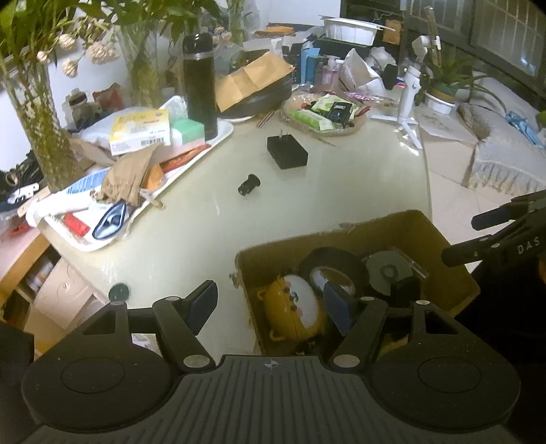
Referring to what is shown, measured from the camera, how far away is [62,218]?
0.344 metres

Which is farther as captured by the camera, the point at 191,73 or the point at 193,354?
the point at 191,73

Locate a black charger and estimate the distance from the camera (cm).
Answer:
(287, 151), 45.9 cm

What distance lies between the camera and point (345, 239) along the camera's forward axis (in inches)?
10.77

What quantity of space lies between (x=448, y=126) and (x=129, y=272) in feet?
5.453

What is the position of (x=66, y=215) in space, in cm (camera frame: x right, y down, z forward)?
(-37.0, -2.1, 35.0)

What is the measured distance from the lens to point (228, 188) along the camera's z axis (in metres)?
0.422

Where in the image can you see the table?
(341,184)

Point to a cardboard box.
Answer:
(358, 239)

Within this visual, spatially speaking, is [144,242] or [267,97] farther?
[267,97]

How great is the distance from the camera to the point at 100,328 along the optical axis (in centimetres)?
7.2

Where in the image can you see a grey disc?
(387, 273)

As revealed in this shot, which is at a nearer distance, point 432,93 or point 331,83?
point 331,83

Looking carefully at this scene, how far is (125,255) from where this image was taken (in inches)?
12.58

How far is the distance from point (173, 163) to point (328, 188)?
0.295m

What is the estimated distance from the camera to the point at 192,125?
0.464m

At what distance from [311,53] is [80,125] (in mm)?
823

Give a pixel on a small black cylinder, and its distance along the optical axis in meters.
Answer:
(248,184), 0.404 meters

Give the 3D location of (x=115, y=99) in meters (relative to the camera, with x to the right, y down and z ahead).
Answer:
(-0.521, -0.431, 0.655)

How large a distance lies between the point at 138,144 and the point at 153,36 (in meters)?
0.275

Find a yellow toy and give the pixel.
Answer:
[293,307]

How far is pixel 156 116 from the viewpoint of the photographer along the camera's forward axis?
412 mm

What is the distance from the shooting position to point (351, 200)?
408 millimetres
